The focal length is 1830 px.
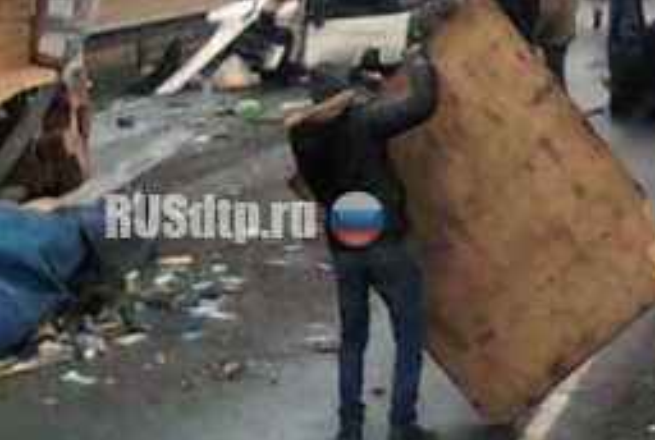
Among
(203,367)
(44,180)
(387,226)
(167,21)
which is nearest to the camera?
(387,226)

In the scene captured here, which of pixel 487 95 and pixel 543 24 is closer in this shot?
pixel 487 95

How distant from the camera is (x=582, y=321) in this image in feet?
27.0

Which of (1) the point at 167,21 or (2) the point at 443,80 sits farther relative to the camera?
(1) the point at 167,21

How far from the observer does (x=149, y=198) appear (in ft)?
49.0

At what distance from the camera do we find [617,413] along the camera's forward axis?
338 inches

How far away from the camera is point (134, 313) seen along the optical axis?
1083cm

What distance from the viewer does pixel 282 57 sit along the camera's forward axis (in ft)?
75.4

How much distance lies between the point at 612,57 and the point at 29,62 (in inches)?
279

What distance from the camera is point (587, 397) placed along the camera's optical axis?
885 centimetres

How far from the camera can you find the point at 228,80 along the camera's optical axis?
22684mm

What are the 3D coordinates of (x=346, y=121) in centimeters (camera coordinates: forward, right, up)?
(792, 8, 43)

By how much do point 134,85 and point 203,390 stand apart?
14928mm

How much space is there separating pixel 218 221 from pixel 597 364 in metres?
5.12

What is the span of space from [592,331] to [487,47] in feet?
4.40

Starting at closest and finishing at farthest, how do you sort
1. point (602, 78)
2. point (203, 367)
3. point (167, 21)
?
point (203, 367), point (602, 78), point (167, 21)

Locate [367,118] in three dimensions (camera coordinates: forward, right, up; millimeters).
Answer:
(7868, 170, 433)

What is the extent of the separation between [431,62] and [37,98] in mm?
6679

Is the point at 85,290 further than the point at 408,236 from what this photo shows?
Yes

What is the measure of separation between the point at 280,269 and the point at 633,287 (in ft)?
14.2

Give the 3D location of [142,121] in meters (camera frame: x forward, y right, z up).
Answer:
(20.54, -2.09, 1.10)

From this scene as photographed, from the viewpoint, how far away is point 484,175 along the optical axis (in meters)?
8.33

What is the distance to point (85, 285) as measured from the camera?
10950 mm
